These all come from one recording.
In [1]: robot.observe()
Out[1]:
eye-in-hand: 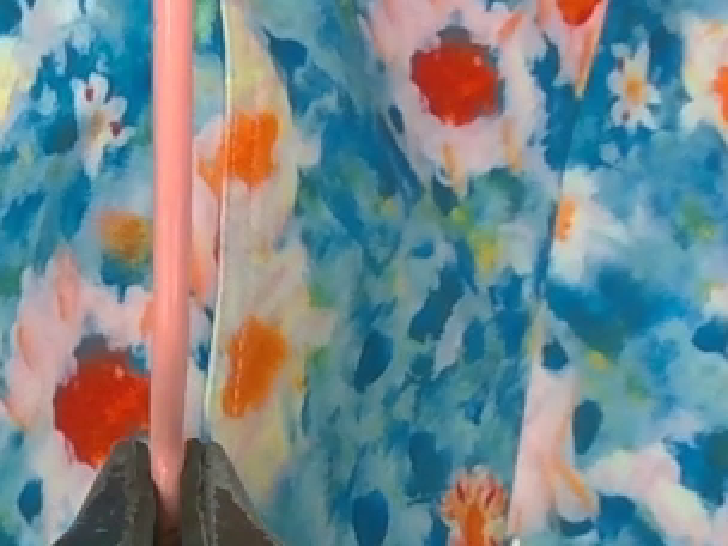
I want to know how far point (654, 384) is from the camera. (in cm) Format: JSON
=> {"answer_cm": 25.3}
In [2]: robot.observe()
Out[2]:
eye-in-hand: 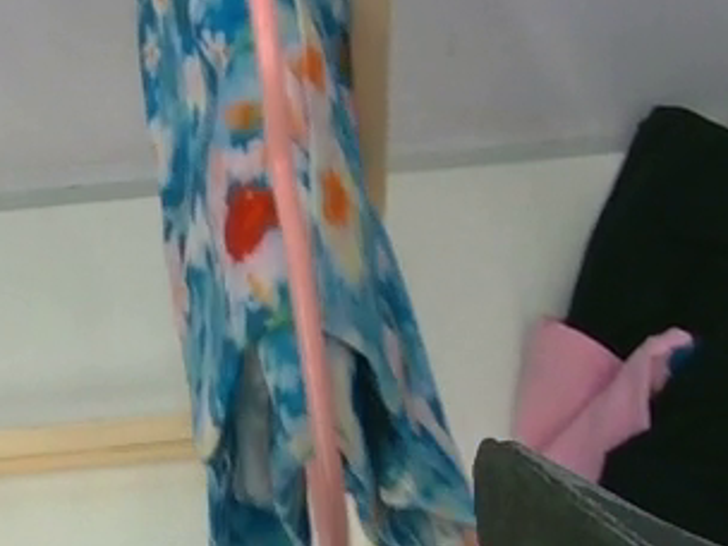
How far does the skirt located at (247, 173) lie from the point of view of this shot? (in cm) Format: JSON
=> {"answer_cm": 25.0}
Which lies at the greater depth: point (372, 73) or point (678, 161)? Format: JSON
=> {"answer": "point (678, 161)"}
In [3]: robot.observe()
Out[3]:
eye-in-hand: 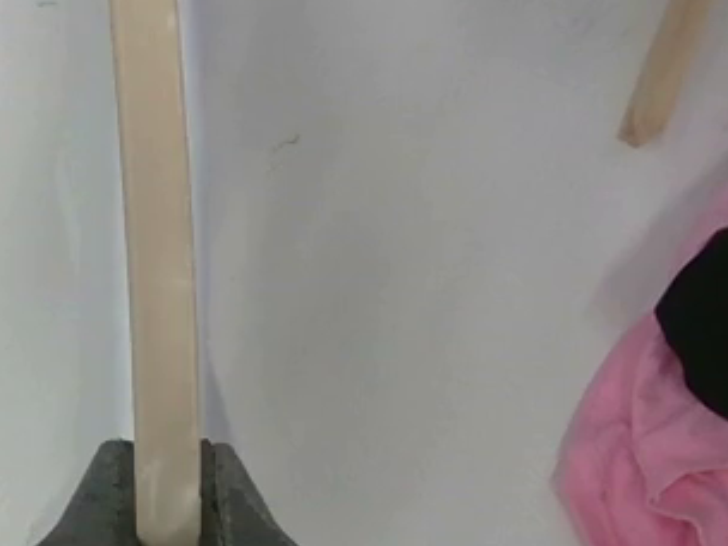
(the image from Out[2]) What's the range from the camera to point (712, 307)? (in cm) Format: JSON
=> {"answer_cm": 58.5}
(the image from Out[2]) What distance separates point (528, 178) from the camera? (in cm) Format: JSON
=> {"answer_cm": 73.0}
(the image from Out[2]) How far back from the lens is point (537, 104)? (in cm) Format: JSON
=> {"answer_cm": 72.1}
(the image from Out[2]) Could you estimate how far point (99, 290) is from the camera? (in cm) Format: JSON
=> {"answer_cm": 67.7}
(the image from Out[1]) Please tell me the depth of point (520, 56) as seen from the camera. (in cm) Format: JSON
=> {"answer_cm": 25.4}
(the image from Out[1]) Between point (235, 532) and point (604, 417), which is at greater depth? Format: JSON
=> {"answer": "point (604, 417)"}
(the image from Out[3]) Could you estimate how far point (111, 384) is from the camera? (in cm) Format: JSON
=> {"answer_cm": 46.1}
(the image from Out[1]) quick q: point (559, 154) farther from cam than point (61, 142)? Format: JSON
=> {"answer": true}
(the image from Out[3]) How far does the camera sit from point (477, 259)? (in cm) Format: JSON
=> {"answer_cm": 53.0}
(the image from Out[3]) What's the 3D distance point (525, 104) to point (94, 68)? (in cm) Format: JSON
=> {"answer_cm": 22.1}
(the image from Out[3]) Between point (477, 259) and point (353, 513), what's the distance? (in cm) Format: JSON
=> {"answer_cm": 14.1}
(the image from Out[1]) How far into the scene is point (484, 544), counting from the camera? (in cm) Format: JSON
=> {"answer_cm": 22.9}
